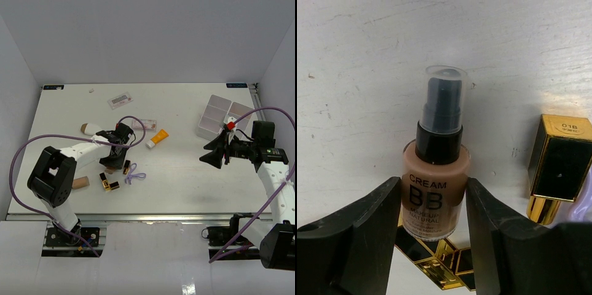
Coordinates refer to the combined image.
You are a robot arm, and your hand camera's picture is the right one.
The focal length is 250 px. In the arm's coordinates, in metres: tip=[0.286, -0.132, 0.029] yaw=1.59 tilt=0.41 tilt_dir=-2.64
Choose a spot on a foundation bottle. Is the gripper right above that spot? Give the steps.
Foundation bottle: pixel (436, 174)
Going straight down, the gripper lands at: (433, 182)
Error right in the image ≈ 0.007 m
Error up in the image ≈ 0.022 m
Image right, in the arm's axes = (cos(yaw), sin(yaw)) = (cos(1.59), sin(1.59)) = (-0.019, 1.000)
Image up, in the arm's axes = (-sin(yaw), cos(yaw)) = (-1.000, -0.019)
Move = error right × image right + error up × image up = 0.007 × (-0.019, 1.000) + 0.022 × (-1.000, -0.019) = (-0.022, 0.007) m
Target = tip + move = (0.286, -0.132) + (-0.022, 0.007) = (0.264, -0.125) m
Length of the move = √((-0.022)² + 0.007²) = 0.023 m
Lined up (within 0.02 m)? 0.023 ≥ 0.02, so no
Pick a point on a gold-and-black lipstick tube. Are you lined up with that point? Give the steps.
Gold-and-black lipstick tube: pixel (560, 162)
Going straight down, the gripper lands at: (433, 182)
Error right in the image ≈ 0.064 m
Error up in the image ≈ 0.029 m
Image right, in the arm's axes = (cos(yaw), sin(yaw)) = (cos(1.59), sin(1.59)) = (-0.019, 1.000)
Image up, in the arm's axes = (-sin(yaw), cos(yaw)) = (-1.000, -0.019)
Move = error right × image right + error up × image up = 0.064 × (-0.019, 1.000) + 0.029 × (-1.000, -0.019) = (-0.030, 0.063) m
Target = tip + move = (0.286, -0.132) + (-0.030, 0.063) = (0.256, -0.069) m
Length of the move = √((-0.030)² + 0.063²) = 0.070 m
Lined up (within 0.02 m)? 0.070 ≥ 0.02, so no
